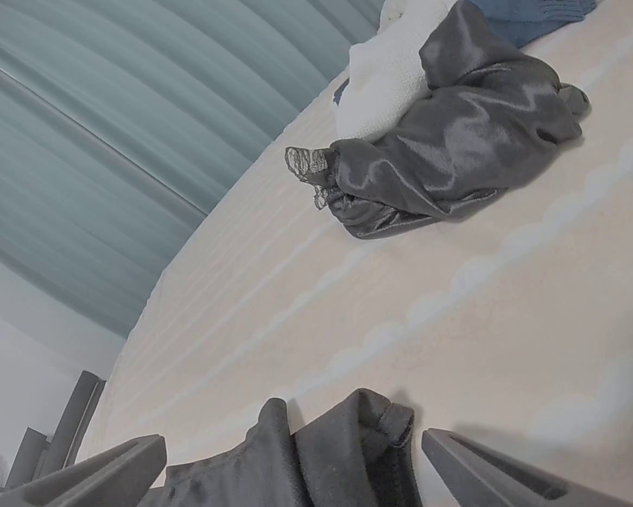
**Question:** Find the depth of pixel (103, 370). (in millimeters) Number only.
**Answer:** 1856

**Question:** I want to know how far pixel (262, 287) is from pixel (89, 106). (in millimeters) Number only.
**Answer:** 1636

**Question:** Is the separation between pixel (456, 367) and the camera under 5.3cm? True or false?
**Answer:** False

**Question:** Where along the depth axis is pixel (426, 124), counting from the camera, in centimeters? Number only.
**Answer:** 17.0

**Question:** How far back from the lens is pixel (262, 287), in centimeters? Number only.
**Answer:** 30.9

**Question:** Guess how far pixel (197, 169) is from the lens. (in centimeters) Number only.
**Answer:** 145.8

